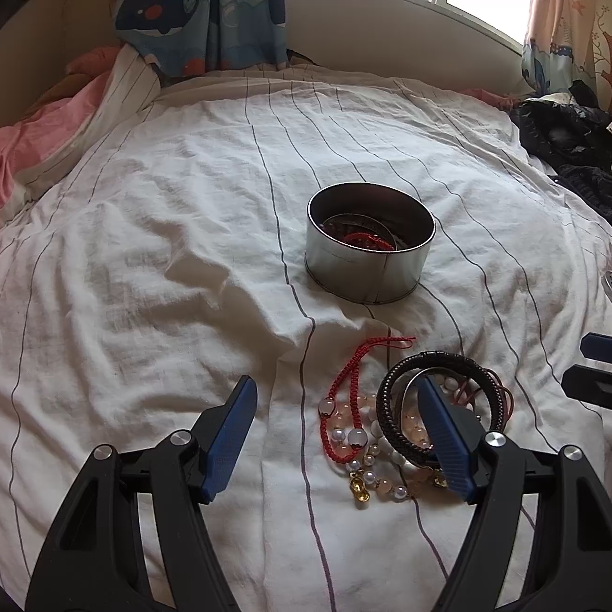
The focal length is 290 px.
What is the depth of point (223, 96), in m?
0.52
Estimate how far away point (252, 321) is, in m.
0.15
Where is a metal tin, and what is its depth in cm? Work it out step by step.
Location: (359, 275)
Opposite edges: (307, 223), (424, 262)
Size in the image = sqrt((424 - 307)**2 + (262 - 223)**2) = 123 px
Actual size ~ 8.8 cm
Distance = focal length * actual size / size in the image = 290 * 8.8 / 123 = 20.7 cm
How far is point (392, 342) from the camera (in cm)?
18.2
